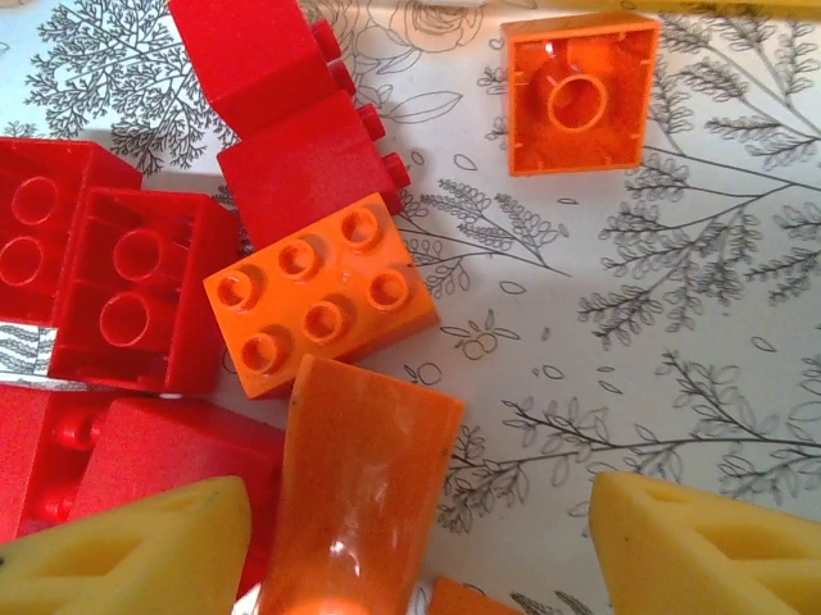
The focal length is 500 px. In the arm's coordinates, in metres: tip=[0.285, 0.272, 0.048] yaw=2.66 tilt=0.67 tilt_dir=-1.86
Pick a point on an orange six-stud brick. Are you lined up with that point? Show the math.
Orange six-stud brick: at (321, 295)
Spot straight below the gripper: (420, 497)
Offset right in the picture ~ -0.024 m
Offset up in the picture ~ 0.043 m
Picture right, in the arm's axes = (cos(yaw), sin(yaw)) = (cos(2.66), sin(2.66)) = (-0.886, 0.463)
Picture up, in the arm's axes = (-sin(yaw), cos(yaw)) = (-0.463, -0.886)
Move = offset right * picture right + offset up * picture up = -0.024 * (-0.886, 0.463) + 0.043 * (-0.463, -0.886) = (0.001, -0.049) m
Goal = tip + move = (0.285, 0.272) + (0.001, -0.049) = (0.286, 0.223) m
Length of the move = sqrt(0.001**2 + (-0.049)**2) = 0.049 m
Lined up (within 0.02 m)? 0.049 >= 0.02, so no
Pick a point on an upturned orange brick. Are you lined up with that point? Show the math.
Upturned orange brick: at (577, 92)
Spot straight below the gripper: (420, 497)
Offset right in the picture ~ 0.036 m
Offset up in the picture ~ 0.088 m
Picture right, in the arm's axes = (cos(yaw), sin(yaw)) = (cos(2.66), sin(2.66)) = (-0.886, 0.463)
Picture up, in the arm's axes = (-sin(yaw), cos(yaw)) = (-0.463, -0.886)
Move = offset right * picture right + offset up * picture up = 0.036 * (-0.886, 0.463) + 0.088 * (-0.463, -0.886) = (-0.073, -0.061) m
Goal = tip + move = (0.285, 0.272) + (-0.073, -0.061) = (0.212, 0.211) m
Length of the move = sqrt((-0.073)**2 + (-0.061)**2) = 0.095 m
Lined up (within 0.02 m)? 0.095 >= 0.02, so no
